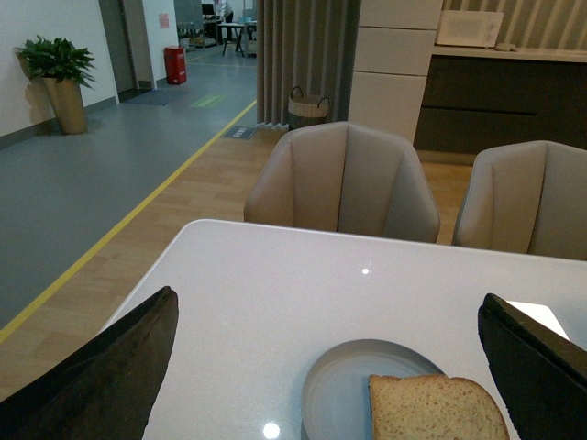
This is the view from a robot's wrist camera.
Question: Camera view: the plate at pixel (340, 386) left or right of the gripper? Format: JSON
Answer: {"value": "right"}

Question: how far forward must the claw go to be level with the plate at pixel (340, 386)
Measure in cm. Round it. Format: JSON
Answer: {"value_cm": 23}

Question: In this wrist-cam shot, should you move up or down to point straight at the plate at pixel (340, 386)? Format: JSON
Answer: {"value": "down"}

